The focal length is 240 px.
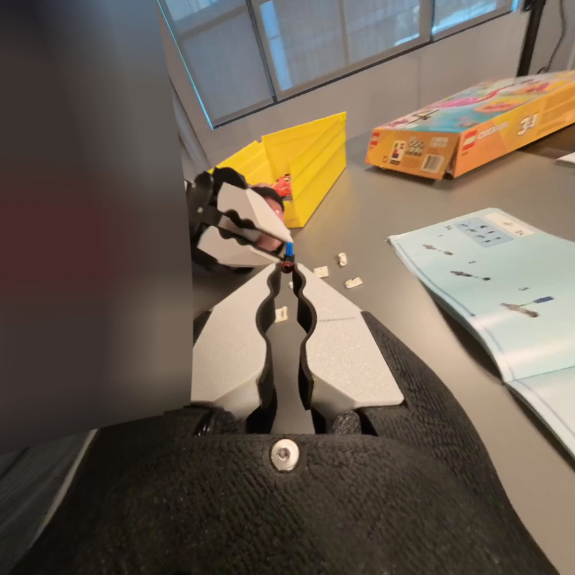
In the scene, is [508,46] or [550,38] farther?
[508,46]

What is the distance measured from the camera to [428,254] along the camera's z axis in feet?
0.846

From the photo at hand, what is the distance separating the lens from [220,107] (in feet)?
8.069

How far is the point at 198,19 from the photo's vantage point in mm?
2083

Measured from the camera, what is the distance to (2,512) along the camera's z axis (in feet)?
0.659

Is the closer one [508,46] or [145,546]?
[145,546]

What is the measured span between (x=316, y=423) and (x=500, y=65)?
3755 mm

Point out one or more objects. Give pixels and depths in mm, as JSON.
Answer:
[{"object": "yellow bin", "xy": [311, 161], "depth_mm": 380}, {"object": "blue pin", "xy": [289, 248], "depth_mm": 165}, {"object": "grey table", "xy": [389, 199], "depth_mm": 374}, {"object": "instruction booklet", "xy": [504, 280], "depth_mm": 196}, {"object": "orange box", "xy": [466, 134], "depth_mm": 321}]

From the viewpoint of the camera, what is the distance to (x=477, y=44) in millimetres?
2255

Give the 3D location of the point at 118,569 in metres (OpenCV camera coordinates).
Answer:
(-0.026, 0.043, 0.037)

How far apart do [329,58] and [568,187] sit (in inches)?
113.82

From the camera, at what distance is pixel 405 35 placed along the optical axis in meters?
2.233

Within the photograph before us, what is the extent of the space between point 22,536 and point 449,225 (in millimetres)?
511

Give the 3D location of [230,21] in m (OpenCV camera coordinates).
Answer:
(-0.497, -2.318, 2.102)

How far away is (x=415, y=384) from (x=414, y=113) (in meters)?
0.565

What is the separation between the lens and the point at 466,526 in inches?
1.61

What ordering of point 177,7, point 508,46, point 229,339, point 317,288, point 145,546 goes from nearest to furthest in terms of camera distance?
point 145,546
point 229,339
point 317,288
point 177,7
point 508,46

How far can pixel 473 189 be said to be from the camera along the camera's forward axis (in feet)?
1.067
